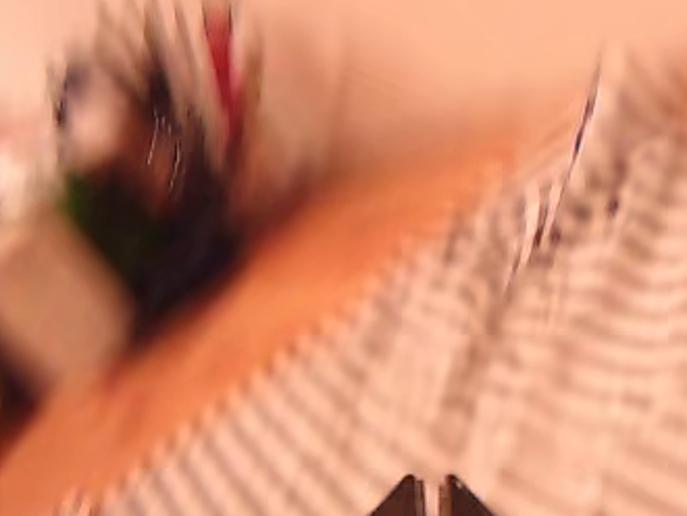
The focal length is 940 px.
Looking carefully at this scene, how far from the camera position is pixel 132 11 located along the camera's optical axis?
1.170 m

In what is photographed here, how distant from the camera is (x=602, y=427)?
17.88 inches

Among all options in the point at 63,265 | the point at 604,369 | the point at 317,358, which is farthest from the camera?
the point at 63,265

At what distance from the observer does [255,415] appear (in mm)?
652

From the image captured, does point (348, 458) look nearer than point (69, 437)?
Yes

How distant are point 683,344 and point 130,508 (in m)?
0.373

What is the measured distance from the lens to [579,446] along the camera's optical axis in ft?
1.482

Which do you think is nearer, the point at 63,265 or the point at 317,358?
the point at 317,358

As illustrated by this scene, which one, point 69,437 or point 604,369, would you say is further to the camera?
point 69,437

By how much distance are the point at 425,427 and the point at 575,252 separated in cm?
16.3

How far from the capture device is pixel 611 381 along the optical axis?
1.578ft

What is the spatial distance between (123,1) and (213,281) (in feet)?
1.357

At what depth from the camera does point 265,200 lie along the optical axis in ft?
3.488

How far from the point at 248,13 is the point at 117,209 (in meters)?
0.258

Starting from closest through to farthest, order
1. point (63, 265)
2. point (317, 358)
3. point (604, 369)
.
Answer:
point (604, 369) < point (317, 358) < point (63, 265)

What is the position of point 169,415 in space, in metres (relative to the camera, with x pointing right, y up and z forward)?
(-0.133, -0.122, 0.736)

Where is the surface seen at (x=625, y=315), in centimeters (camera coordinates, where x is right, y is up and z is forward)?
(15.9, -3.2, 52.4)

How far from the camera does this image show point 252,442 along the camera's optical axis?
24.53 inches

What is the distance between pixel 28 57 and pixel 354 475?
97.7cm

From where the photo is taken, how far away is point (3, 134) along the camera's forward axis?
106.0 cm

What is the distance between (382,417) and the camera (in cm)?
56.6

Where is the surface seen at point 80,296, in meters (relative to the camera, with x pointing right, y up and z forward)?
(-0.254, -0.038, 0.939)

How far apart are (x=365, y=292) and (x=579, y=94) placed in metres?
0.292
